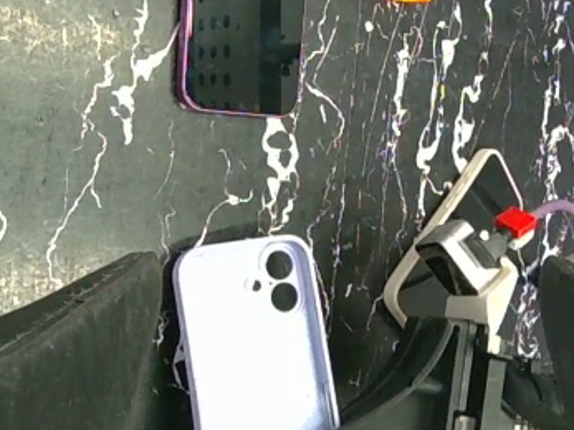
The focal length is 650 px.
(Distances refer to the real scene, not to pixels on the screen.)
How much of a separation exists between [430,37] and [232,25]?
0.543 feet

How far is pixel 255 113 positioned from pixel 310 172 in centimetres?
5.7

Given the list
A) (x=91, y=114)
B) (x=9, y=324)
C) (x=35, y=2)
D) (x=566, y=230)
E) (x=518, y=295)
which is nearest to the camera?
(x=9, y=324)

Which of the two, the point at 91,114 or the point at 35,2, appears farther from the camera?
the point at 91,114

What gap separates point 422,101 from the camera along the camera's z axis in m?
0.434

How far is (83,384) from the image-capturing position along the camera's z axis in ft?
0.373

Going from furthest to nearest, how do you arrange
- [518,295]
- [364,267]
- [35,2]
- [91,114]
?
[518,295] → [364,267] → [91,114] → [35,2]

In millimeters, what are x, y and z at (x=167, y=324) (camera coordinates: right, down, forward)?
(-59, 55, 337)

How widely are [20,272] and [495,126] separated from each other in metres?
0.354

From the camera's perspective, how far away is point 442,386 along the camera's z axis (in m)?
0.341

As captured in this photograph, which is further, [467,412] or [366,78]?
[366,78]

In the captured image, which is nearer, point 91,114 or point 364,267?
point 91,114

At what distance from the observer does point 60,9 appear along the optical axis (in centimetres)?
28.2

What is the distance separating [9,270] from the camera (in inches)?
11.26

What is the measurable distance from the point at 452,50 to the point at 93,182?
0.883ft

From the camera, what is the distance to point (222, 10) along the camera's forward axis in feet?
1.049

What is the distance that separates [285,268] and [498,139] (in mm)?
234

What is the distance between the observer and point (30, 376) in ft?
0.313

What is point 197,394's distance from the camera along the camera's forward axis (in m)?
0.324

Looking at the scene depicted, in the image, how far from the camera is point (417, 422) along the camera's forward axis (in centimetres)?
34.2

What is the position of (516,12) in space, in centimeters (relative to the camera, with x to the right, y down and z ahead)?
(18.2, -16.0, 49.0)

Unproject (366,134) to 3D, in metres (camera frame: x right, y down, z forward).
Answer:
(0.050, -0.051, 0.404)

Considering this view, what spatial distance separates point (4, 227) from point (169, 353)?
0.105 meters
